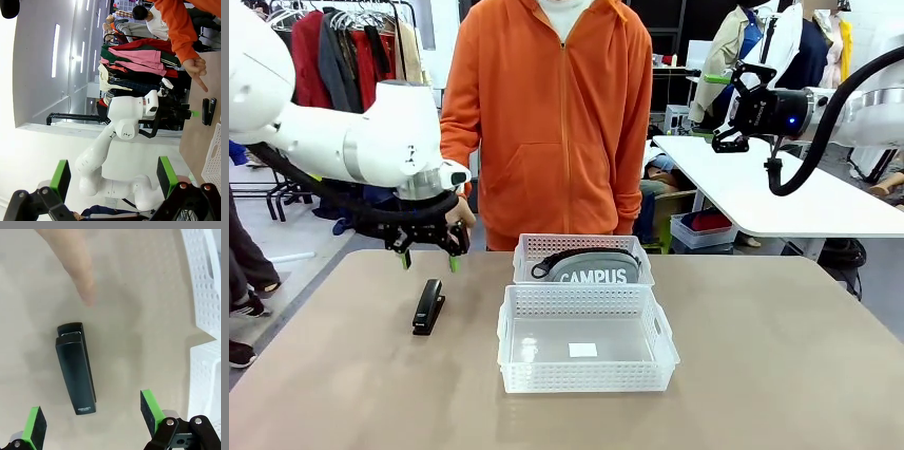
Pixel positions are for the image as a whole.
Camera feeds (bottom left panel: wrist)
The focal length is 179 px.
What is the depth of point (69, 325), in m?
0.22
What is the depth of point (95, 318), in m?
0.23
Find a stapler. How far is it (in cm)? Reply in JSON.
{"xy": [75, 370], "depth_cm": 19.1}
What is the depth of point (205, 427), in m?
0.08
